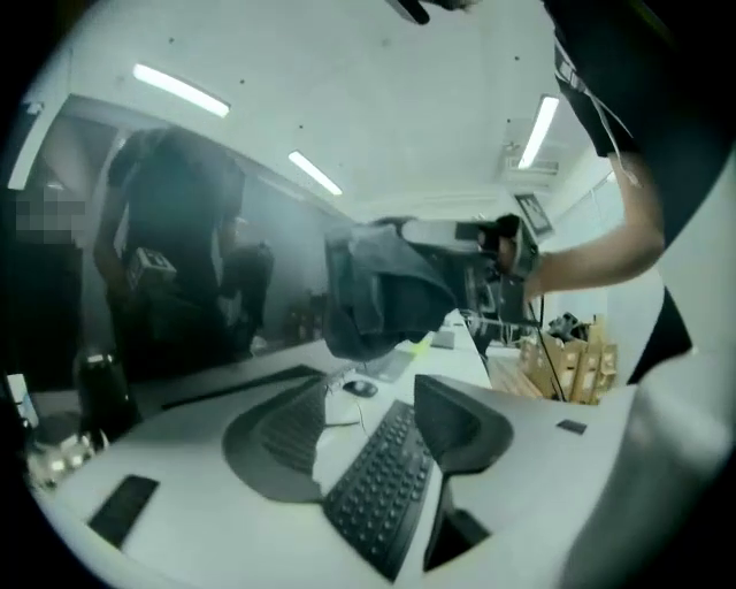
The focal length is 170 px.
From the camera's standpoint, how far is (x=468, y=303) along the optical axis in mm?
188

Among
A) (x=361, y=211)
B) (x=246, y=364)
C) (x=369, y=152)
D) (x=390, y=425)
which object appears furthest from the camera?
(x=361, y=211)

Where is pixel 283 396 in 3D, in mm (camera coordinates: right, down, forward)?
(-55, 67, 95)

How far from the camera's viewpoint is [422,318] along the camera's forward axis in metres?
0.156

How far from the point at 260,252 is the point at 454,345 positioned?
1054 millimetres

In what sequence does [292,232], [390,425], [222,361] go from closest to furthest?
[222,361] → [292,232] → [390,425]

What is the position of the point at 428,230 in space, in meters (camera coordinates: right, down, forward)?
(0.058, -0.061, 0.158)

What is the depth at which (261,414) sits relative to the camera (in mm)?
71

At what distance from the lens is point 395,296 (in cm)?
15.5

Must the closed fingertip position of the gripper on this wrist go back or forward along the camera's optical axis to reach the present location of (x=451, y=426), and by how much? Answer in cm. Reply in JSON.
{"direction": "back", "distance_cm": 3.6}

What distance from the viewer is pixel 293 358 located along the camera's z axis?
0.271m

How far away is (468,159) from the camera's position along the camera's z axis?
2.401 meters

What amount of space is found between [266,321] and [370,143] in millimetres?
3314

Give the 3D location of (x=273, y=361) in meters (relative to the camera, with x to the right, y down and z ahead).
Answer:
(-0.146, 0.105, 0.234)

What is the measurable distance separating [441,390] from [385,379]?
53.3cm

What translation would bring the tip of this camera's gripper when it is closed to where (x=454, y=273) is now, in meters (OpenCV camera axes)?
(0.081, -0.074, 0.058)

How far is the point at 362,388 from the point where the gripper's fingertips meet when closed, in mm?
431

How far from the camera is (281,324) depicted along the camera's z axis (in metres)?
0.244

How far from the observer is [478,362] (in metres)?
0.694

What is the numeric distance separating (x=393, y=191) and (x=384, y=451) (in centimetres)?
432.9

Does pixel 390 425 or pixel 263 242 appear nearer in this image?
pixel 263 242

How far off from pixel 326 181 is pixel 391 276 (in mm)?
3145

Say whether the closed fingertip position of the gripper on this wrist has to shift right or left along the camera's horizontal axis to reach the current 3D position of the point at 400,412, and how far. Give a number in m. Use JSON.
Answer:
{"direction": "right", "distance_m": 0.067}

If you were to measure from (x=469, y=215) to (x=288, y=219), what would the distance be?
3.811 meters

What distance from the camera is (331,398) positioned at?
44.1cm

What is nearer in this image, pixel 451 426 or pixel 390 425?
pixel 451 426

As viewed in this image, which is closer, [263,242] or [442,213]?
[263,242]
